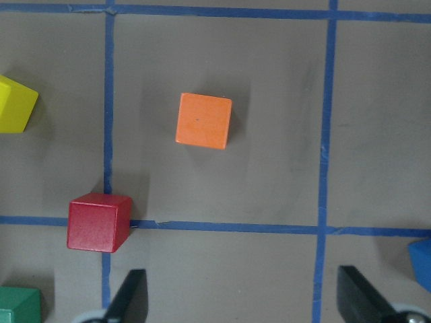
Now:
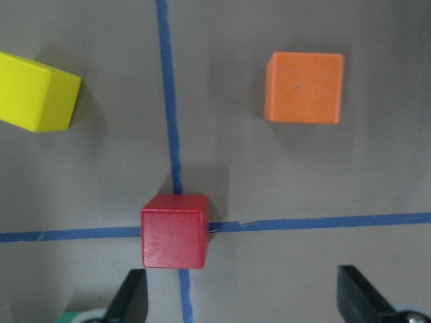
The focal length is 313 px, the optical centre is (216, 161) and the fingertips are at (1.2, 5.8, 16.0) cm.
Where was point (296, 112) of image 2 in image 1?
[194, 137]
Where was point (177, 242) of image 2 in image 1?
[96, 230]
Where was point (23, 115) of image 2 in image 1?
out of view
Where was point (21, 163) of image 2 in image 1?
out of view
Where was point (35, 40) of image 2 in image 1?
[5, 59]
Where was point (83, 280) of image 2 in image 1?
[20, 260]
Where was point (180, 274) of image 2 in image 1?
[102, 261]
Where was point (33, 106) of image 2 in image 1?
out of view
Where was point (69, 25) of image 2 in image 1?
[34, 50]
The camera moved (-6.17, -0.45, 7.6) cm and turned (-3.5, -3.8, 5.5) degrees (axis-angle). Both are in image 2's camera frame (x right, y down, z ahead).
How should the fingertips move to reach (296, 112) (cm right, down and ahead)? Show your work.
Match in image 1: (194, 137)
Lens distortion: small
Corrected for the turn = (194, 137) rotated by (3.5, 3.8, -5.5) degrees = (212, 119)
Shift in x = 212 - 296 = -84 px
Pixels from centre = 212 - 216 = -4 px
Depth = (focal length * move right - pixels from centre * move ahead) / shift = (313 * (-6.17) - (-4) * 7.6) / (-84) = (-1931.21 - (-30.4)) / (-84) = -1900.81 / (-84) = 22.6 cm
Right of the camera = (x - centre x) * depth / focal length = (296 - 216) * 22.6 / 313 = 5.8 cm
Down from the camera = (y - centre y) * depth / focal length = (112 - 161) * 22.6 / 313 = -3.5 cm
Offset = (right, down, depth) - fingertips = (5.8, -3.5, 22.6) - (1.2, 5.8, 16.0) = (4.6, -9.3, 6.6) cm
Between the fingers? no
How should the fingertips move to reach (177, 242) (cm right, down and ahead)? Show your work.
Match in image 1: (96, 230)
Lens distortion: small
Corrected for the turn = (96, 230) rotated by (3.5, 3.8, -5.5) degrees = (126, 219)
Shift in x = 126 - 177 = -51 px
Pixels from centre = 126 - 216 = -90 px
Depth = (focal length * move right - pixels from centre * move ahead) / shift = (313 * (-6.17) - (-90) * 7.6) / (-51) = (-1931.21 - (-684)) / (-51) = -1247.21 / (-51) = 24.5 cm
Right of the camera = (x - centre x) * depth / focal length = (177 - 216) * 24.5 / 313 = -3.1 cm
Down from the camera = (y - centre y) * depth / focal length = (242 - 161) * 24.5 / 313 = 6.3 cm
Offset = (right, down, depth) - fingertips = (-3.1, 6.3, 24.5) - (1.2, 5.8, 16.0) = (-4.3, 0.5, 8.5) cm
Between the fingers? no
